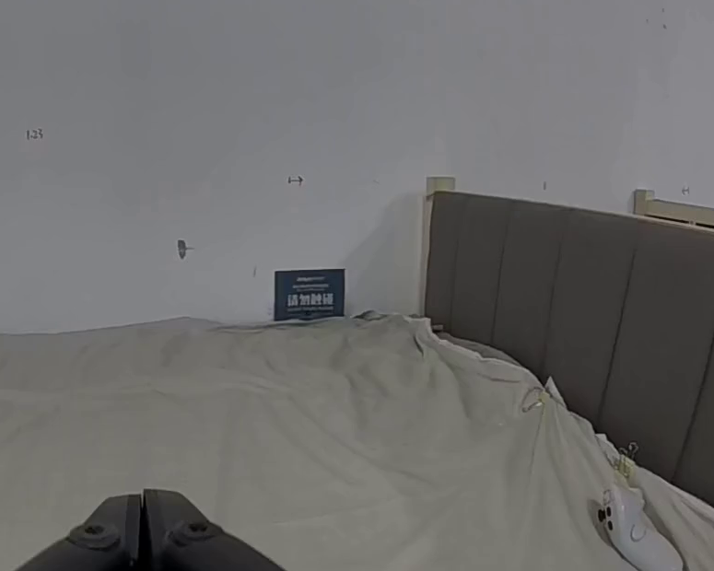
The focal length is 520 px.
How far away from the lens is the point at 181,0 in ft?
3.39

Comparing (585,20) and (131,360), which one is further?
(585,20)

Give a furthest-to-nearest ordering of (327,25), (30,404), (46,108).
1. (327,25)
2. (46,108)
3. (30,404)

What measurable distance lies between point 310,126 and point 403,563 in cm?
97.7

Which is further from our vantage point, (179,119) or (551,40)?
(551,40)

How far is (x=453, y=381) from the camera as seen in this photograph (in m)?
0.85

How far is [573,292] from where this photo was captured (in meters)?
0.77

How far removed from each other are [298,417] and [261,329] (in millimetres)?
426

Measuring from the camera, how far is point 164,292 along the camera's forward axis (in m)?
1.15

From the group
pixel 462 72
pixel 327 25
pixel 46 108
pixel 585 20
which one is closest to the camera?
pixel 46 108

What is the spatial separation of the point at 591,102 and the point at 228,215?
3.731 feet

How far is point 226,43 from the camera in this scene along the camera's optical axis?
1.09 meters

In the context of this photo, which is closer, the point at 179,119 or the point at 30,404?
the point at 30,404

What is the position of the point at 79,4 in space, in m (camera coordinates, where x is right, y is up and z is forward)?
(-0.576, 0.651, 0.950)

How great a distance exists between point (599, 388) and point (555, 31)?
3.663ft

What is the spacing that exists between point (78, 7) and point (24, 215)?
50.7 cm

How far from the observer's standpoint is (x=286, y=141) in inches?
46.70

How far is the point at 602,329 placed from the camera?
70.6 centimetres

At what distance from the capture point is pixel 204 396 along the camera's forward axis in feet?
2.50

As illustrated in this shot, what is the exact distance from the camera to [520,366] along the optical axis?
0.84 metres

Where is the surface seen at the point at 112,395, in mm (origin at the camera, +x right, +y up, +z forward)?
(-365, -175, 730)

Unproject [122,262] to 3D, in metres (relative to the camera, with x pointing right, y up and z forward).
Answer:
(-0.529, 0.054, 1.104)

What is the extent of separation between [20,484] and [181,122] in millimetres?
865
